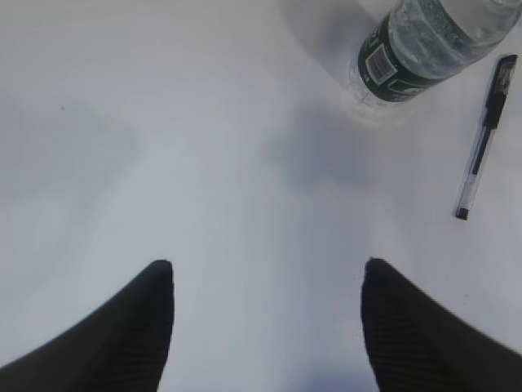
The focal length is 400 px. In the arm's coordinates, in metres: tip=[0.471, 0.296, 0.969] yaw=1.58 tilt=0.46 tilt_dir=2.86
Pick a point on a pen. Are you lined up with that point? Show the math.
Pen: at (504, 71)
Spot straight below the gripper: (230, 241)
Error right in the picture ≈ 0.232 m
Error up in the picture ≈ 0.144 m
Picture right, in the arm's axes = (cos(yaw), sin(yaw)) = (cos(1.58), sin(1.58)) = (-0.009, 1.000)
Picture up, in the arm's axes = (-sin(yaw), cos(yaw)) = (-1.000, -0.009)
Move = error right × picture right + error up × picture up = 0.232 × (-0.009, 1.000) + 0.144 × (-1.000, -0.009) = (-0.146, 0.231) m
New position = tip + move = (0.471, 0.296) + (-0.146, 0.231) = (0.325, 0.527) m
Length of the move = √((-0.146)² + 0.231²) = 0.273 m
Lined up (within 0.02 m)? 0.273 ≥ 0.02, so no
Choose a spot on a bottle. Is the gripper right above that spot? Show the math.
Bottle: at (426, 40)
Spot straight below the gripper: (230, 241)
Error right in the picture ≈ 0.102 m
Error up in the picture ≈ 0.119 m
Picture right, in the arm's axes = (cos(yaw), sin(yaw)) = (cos(1.58), sin(1.58)) = (-0.009, 1.000)
Picture up, in the arm's axes = (-sin(yaw), cos(yaw)) = (-1.000, -0.009)
Move = error right × picture right + error up × picture up = 0.102 × (-0.009, 1.000) + 0.119 × (-1.000, -0.009) = (-0.120, 0.101) m
New position = tip + move = (0.471, 0.296) + (-0.120, 0.101) = (0.351, 0.397) m
Length of the move = √((-0.120)² + 0.101²) = 0.157 m
Lined up (within 0.02 m)? 0.157 ≥ 0.02, so no
